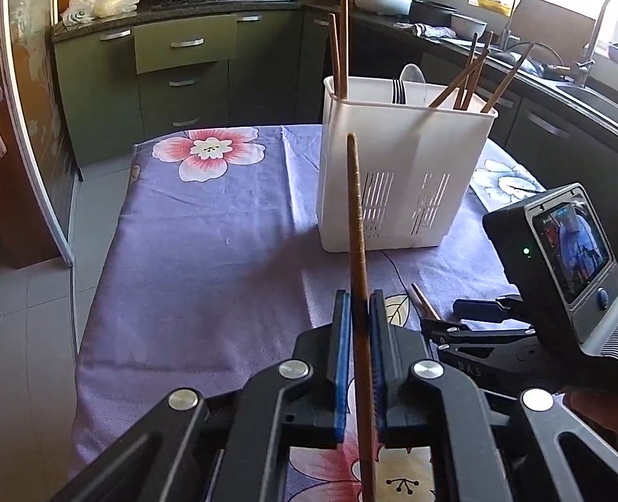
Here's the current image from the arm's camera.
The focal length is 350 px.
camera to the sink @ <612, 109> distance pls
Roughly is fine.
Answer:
76 centimetres.
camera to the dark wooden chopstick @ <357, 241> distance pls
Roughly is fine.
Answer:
14 centimetres.
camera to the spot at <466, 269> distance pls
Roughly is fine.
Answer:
33 centimetres.
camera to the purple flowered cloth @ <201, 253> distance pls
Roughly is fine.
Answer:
33 centimetres.
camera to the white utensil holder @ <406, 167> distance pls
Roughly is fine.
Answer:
27 centimetres.
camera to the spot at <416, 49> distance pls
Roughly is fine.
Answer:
98 centimetres.
